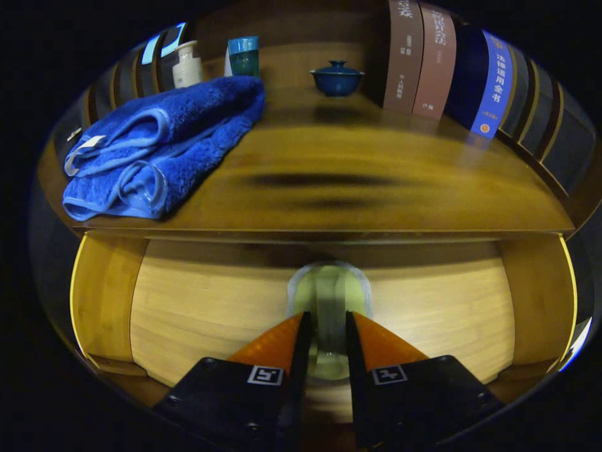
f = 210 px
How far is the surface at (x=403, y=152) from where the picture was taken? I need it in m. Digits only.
0.124
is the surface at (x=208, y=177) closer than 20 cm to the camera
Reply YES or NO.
YES
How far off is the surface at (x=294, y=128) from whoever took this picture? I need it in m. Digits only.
0.155
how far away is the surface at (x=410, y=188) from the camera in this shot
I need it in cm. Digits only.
10.0
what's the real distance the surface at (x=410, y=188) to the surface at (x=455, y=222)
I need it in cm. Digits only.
3.3
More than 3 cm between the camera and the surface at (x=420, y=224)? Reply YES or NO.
YES
